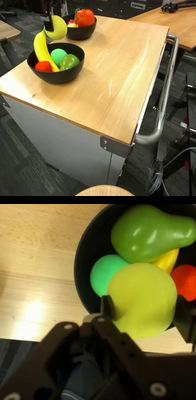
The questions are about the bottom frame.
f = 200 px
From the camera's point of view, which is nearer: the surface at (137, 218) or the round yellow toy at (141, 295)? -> the round yellow toy at (141, 295)
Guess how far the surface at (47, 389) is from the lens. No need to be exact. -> 8 cm
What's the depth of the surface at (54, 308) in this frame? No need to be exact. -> 33 cm
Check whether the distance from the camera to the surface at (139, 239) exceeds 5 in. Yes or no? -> yes
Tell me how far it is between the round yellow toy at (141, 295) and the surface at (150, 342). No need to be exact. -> 23 cm
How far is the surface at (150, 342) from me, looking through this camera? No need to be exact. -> 36 cm
